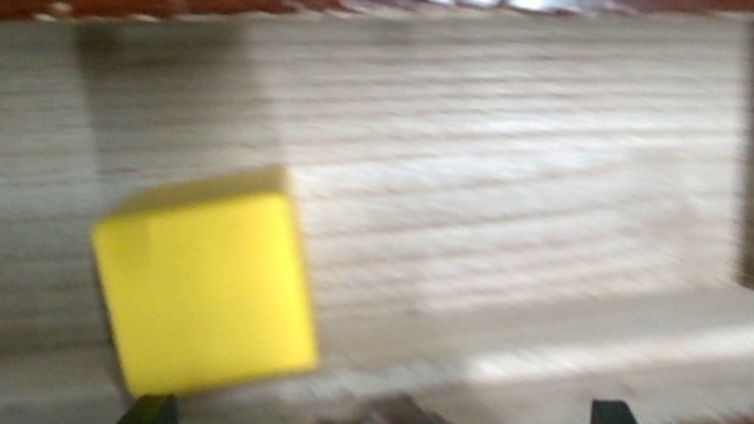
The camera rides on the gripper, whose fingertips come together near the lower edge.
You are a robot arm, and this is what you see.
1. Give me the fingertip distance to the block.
Approx. 57 mm.
